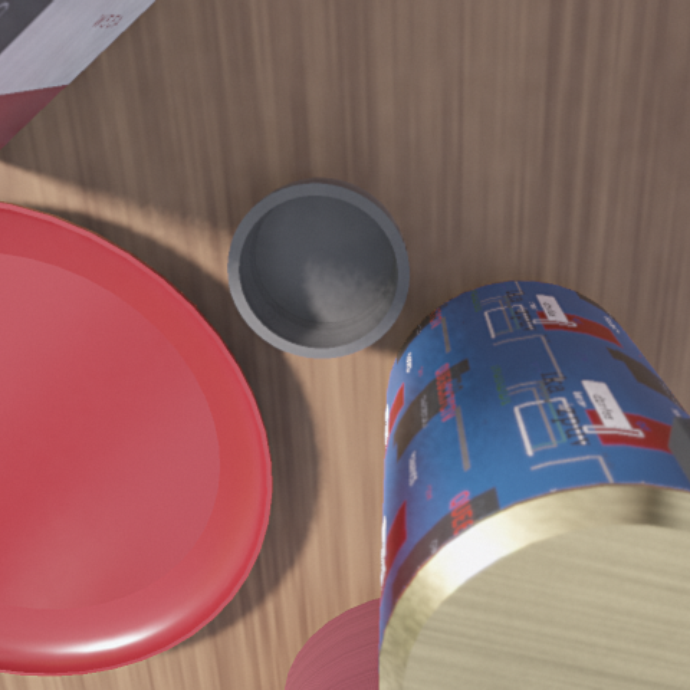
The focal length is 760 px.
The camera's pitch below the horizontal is 67 degrees.
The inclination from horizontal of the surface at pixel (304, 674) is 90 degrees.
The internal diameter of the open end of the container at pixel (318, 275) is 4.0 centimeters.
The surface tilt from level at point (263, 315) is 86 degrees.
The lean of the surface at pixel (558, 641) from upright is 90 degrees.
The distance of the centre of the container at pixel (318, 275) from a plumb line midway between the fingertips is 0.8 centimeters.
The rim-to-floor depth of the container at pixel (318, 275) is 1.6 centimeters.
